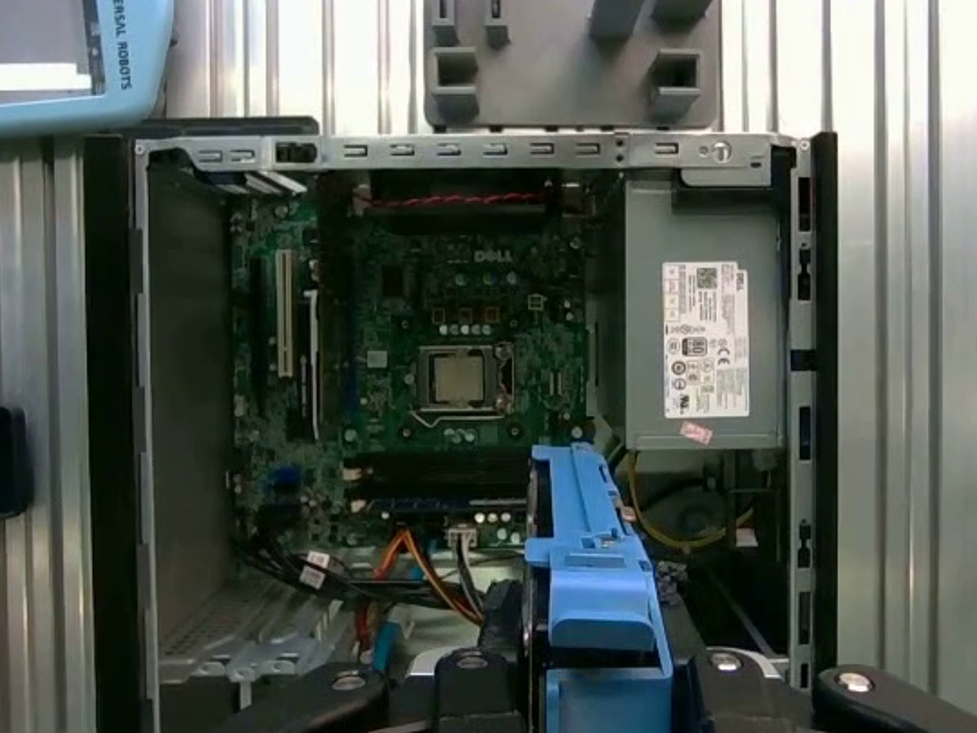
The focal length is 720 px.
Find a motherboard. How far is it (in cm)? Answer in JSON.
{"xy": [415, 348], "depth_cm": 49.4}
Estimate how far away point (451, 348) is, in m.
0.490
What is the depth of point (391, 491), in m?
0.484
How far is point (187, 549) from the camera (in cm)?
41.9
